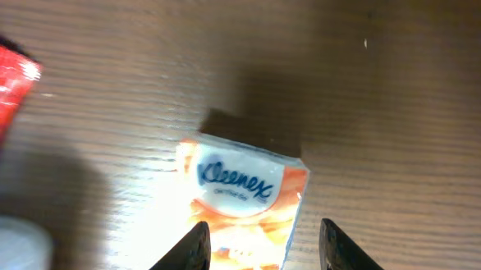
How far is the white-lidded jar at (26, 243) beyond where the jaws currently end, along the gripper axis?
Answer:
1.9 centimetres
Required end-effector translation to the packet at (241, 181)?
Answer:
0.7 centimetres to the left / 1.7 centimetres up / 1.4 centimetres forward
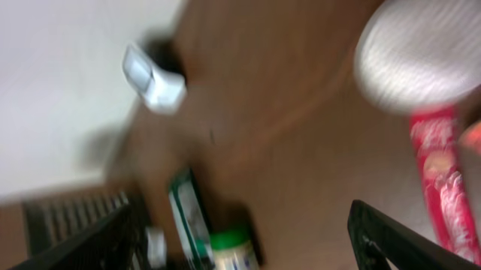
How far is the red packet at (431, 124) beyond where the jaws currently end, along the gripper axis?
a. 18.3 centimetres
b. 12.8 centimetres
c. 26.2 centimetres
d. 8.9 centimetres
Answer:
b. 12.8 centimetres
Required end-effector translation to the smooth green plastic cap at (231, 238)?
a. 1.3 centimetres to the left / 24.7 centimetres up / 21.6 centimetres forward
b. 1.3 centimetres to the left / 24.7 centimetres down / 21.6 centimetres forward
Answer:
b. 1.3 centimetres to the left / 24.7 centimetres down / 21.6 centimetres forward
